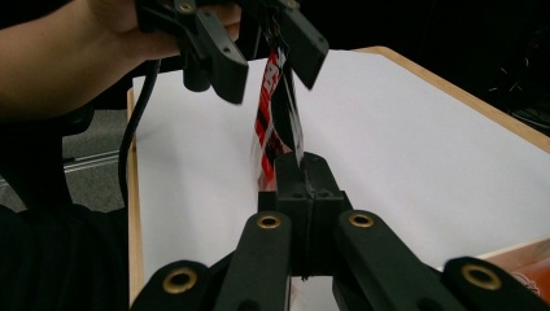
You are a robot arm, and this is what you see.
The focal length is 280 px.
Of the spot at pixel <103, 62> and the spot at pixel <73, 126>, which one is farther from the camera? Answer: the spot at pixel <73, 126>
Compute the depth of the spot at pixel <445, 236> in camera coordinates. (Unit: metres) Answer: 0.277 meters
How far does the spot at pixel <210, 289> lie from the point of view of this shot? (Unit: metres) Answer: 0.056 meters
